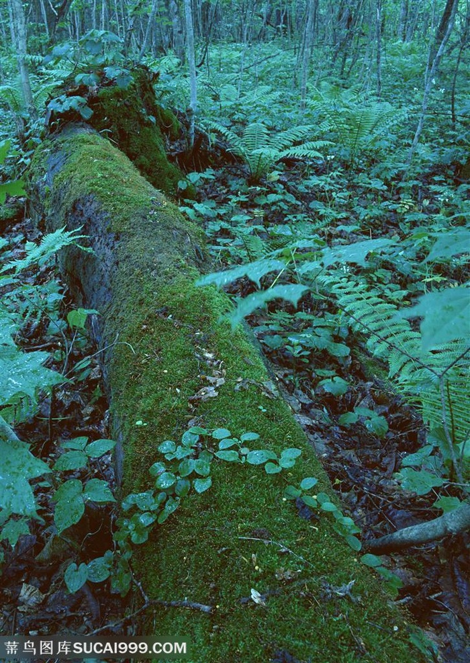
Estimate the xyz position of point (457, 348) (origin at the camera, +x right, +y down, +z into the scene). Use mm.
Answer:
(1271, 100, 2514)

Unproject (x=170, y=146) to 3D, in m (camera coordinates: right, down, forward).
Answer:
(-0.93, -2.64, 6.29)

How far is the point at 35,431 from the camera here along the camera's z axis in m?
2.70

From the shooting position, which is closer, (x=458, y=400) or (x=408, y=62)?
(x=458, y=400)

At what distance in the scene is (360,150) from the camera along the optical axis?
744 cm

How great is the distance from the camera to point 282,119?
8320 millimetres

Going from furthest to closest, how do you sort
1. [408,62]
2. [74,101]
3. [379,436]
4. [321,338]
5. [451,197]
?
[408,62] → [451,197] → [74,101] → [321,338] → [379,436]

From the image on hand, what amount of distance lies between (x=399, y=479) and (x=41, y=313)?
9.88 feet

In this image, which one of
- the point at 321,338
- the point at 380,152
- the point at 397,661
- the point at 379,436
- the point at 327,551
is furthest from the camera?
the point at 380,152

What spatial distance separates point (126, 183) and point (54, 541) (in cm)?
291

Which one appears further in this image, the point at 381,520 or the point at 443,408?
the point at 381,520

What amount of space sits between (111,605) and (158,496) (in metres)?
0.48

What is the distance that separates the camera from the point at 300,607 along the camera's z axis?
1.39 meters

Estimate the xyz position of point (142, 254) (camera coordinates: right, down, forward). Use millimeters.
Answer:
(-639, -530, 3047)

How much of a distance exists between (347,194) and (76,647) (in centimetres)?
537

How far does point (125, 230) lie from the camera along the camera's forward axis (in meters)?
3.28

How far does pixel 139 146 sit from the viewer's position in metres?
5.53

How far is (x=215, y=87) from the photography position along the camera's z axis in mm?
9734

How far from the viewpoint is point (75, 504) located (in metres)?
1.71

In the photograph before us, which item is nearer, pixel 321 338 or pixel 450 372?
pixel 450 372

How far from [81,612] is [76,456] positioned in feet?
2.02

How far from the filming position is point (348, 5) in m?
13.7

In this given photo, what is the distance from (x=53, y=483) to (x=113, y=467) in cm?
32
